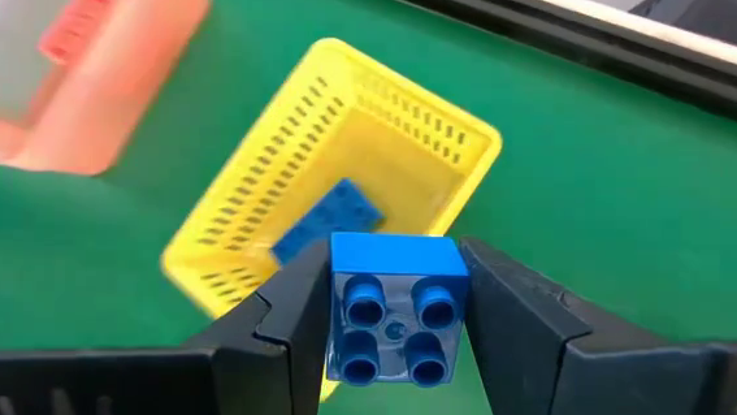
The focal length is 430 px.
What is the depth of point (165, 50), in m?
0.314
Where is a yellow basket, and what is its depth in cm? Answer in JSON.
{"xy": [328, 193], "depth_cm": 25.0}
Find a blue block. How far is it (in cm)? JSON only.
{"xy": [394, 310], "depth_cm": 9.6}
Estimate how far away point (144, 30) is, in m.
0.288
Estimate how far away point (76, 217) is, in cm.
32.0
